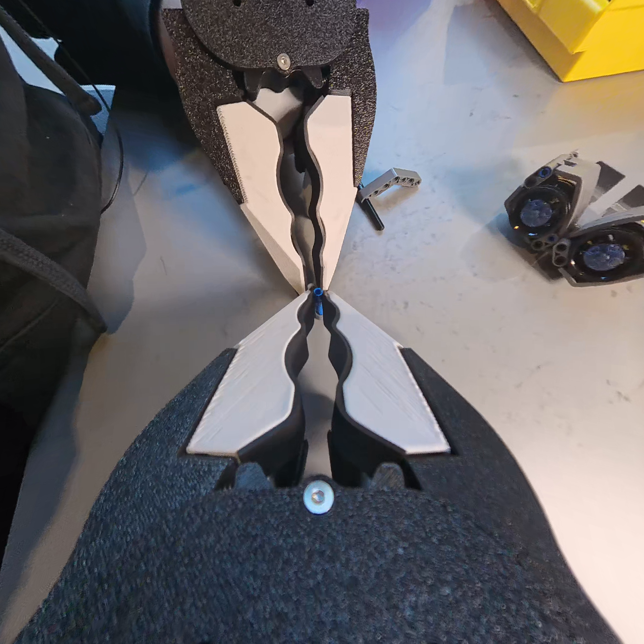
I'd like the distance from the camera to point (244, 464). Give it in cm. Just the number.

6.1

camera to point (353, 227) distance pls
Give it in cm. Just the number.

19.7

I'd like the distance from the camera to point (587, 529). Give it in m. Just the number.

0.134

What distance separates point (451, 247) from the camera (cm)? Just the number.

19.1

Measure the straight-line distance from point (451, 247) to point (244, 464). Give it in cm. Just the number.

18.9

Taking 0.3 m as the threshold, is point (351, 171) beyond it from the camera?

No.

